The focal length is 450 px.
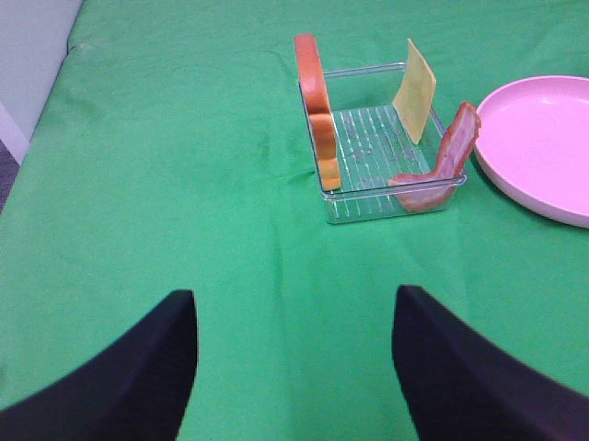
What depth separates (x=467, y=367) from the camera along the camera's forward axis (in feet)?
0.261

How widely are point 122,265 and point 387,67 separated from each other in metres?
0.360

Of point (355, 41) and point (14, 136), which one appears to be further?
point (355, 41)

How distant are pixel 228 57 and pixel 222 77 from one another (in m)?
0.049

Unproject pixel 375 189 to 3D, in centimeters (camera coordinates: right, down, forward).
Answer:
(7.5, -1.0, 41.3)

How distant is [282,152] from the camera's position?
517 mm

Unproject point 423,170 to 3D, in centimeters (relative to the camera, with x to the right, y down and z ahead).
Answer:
(13.9, -3.2, 48.4)

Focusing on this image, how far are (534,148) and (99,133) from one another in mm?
498

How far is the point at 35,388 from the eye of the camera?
358 millimetres

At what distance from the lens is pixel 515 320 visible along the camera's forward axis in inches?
14.61

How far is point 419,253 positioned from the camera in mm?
418

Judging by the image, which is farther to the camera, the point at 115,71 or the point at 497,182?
the point at 115,71

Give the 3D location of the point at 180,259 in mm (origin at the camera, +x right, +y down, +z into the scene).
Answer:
(-106, 56, 429)

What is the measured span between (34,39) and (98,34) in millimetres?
126

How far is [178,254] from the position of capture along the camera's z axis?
1.419ft

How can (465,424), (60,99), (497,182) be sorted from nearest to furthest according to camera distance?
(465,424) → (497,182) → (60,99)

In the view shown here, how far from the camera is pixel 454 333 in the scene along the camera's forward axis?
0.092 m

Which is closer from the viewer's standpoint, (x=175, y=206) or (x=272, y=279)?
(x=272, y=279)

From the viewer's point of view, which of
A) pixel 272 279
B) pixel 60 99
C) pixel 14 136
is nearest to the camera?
pixel 272 279

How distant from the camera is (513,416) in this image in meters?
0.064

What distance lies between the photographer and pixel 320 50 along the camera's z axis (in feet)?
2.136

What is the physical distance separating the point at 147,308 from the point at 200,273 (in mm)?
53

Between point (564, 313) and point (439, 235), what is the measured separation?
0.116 meters
